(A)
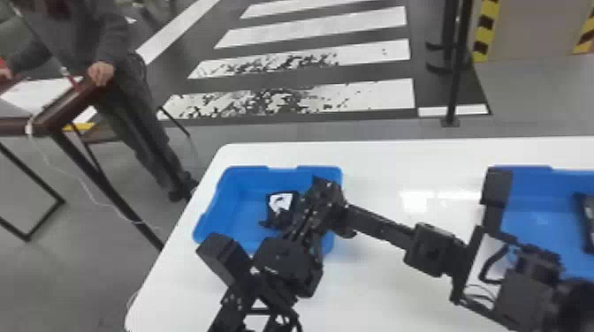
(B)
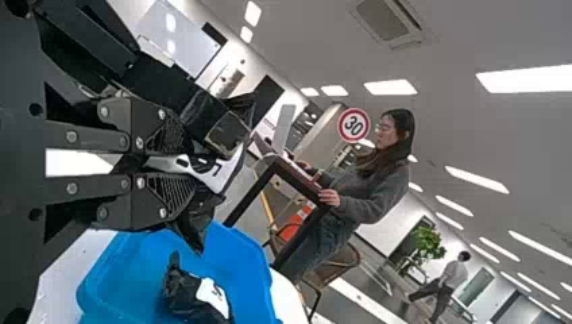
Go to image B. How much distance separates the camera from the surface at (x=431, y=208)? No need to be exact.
6.7m.
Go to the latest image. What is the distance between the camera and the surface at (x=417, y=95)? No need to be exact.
3.8m.
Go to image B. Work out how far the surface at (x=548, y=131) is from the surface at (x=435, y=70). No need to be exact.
1.2m.
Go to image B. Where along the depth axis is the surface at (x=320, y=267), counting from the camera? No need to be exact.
2.0m.
